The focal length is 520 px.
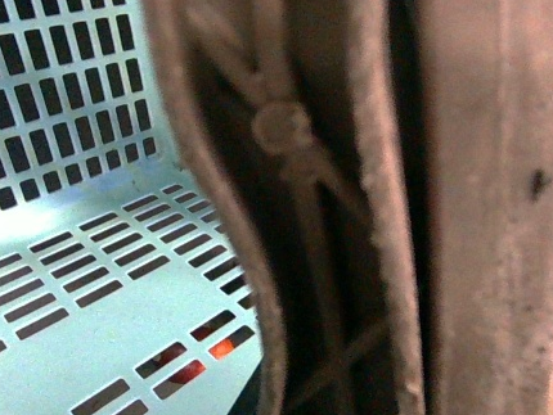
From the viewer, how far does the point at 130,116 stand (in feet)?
1.017

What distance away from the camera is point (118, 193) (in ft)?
1.044

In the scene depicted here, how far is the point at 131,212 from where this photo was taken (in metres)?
0.307

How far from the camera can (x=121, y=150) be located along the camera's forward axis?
0.312 metres

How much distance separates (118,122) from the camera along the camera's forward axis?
301mm

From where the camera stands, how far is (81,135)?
263 millimetres

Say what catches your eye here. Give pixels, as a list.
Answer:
- handle [472,207]

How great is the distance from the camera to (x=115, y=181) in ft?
1.025
